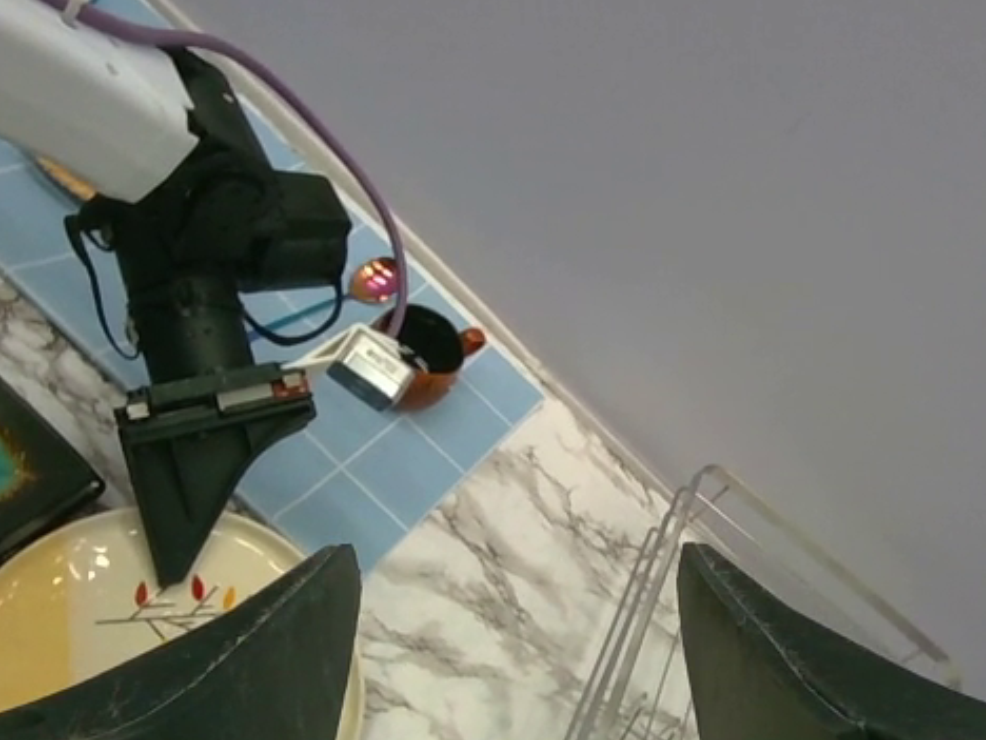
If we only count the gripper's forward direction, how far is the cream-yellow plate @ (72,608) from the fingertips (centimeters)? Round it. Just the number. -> 14
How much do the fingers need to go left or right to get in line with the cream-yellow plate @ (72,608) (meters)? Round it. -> 0.25 left
